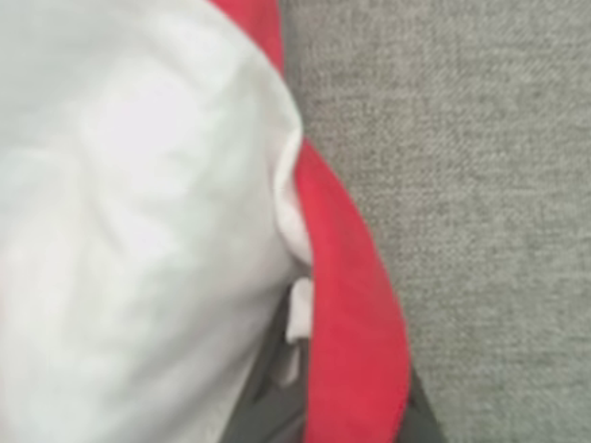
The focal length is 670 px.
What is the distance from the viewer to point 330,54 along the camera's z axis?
0.11 metres

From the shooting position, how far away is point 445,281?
0.10 meters

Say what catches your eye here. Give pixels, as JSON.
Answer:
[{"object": "garment", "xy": [93, 203]}]

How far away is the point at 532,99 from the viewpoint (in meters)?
0.10

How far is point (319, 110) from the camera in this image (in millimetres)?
110

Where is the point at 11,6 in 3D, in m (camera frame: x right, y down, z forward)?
(-0.035, -0.026, 0.082)

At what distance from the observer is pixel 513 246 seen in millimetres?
99

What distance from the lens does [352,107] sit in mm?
109

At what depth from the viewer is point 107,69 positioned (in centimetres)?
8.6

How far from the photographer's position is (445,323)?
0.10m

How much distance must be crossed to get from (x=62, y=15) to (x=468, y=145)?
0.06 m

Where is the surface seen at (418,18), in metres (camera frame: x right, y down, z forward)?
(0.021, -0.034, 0.112)
